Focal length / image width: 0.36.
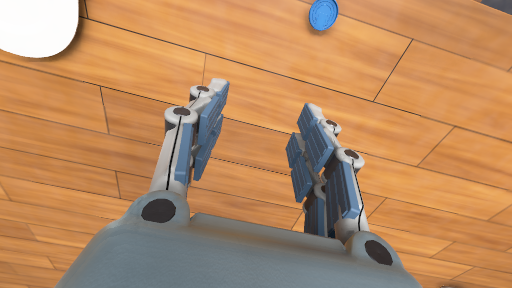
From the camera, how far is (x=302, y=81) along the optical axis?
38.4 centimetres

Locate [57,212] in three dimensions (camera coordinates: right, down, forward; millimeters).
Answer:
(-657, 227, 645)

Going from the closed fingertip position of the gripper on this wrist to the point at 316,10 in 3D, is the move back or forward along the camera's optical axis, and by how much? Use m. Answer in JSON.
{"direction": "forward", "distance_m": 0.164}

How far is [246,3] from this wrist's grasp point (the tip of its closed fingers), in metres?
0.277

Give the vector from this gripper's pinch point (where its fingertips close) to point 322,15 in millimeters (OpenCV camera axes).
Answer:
(104, -196, 166)

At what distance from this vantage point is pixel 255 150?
18.90 inches

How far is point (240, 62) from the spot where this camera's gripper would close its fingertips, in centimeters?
26.4

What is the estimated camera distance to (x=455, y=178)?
0.509m

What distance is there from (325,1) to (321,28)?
0.036 meters

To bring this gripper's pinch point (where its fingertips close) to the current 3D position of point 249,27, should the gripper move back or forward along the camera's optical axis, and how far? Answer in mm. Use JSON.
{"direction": "forward", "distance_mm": 188}

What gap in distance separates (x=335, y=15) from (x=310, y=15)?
0.040m

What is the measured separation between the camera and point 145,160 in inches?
20.04

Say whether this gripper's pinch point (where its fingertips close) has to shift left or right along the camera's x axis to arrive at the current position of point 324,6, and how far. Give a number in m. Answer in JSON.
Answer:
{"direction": "right", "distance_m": 0.106}

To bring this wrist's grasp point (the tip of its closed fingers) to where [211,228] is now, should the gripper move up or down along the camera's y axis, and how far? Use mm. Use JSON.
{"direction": "down", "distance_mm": 33}

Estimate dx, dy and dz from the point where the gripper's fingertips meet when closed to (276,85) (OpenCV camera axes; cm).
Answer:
(3.8, -10.6, 24.2)

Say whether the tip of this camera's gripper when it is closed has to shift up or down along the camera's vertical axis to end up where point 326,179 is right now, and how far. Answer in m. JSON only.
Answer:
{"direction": "down", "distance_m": 0.031}

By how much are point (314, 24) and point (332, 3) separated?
37 mm

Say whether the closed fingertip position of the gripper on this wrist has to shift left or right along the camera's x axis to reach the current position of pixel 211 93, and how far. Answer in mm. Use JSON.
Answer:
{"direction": "left", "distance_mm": 30}

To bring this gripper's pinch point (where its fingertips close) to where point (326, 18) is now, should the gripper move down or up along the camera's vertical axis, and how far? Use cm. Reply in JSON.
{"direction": "up", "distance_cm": 19.4}

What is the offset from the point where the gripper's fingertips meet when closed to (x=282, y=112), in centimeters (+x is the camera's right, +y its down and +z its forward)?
(5.4, -5.7, 27.3)
